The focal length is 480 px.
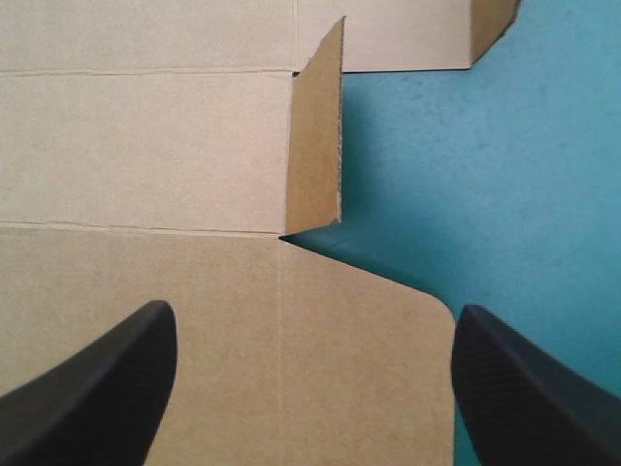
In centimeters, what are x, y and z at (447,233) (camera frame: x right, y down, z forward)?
(7.9, 1.3, 27.3)

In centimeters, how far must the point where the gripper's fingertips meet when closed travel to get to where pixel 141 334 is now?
4.3

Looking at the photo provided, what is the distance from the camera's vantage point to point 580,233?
260 mm

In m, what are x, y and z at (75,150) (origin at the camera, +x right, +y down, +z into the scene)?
(-0.154, -0.039, 0.319)

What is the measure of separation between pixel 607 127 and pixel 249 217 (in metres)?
0.205

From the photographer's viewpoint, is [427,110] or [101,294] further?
[101,294]

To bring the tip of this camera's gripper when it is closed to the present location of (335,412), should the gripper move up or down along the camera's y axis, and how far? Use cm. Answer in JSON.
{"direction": "down", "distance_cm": 8.7}

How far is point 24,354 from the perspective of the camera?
12.88 inches

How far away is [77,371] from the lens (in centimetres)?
8.5

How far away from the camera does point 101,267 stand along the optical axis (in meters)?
0.315

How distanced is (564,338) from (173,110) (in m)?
0.264

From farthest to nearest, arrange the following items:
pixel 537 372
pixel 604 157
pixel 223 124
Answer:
1. pixel 223 124
2. pixel 604 157
3. pixel 537 372

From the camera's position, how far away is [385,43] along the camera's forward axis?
281mm

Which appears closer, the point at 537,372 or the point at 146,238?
the point at 537,372

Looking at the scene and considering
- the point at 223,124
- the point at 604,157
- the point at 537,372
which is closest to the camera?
the point at 537,372

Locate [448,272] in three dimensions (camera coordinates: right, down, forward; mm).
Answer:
(79, 35, 273)

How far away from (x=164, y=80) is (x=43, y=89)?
8.7cm

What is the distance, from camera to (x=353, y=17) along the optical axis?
0.937 feet

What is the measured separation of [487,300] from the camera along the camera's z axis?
0.269m

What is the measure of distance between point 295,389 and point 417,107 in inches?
7.18

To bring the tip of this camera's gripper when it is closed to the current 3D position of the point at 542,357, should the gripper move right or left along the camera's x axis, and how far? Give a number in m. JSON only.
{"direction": "right", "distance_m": 0.044}

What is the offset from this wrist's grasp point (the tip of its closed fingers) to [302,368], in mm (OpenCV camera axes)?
(-6, 63, 167)

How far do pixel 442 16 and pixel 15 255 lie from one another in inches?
12.35

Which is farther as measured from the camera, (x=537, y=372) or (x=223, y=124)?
(x=223, y=124)

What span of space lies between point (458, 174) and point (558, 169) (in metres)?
0.052

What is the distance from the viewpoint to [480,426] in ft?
0.345

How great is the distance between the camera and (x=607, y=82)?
258 millimetres
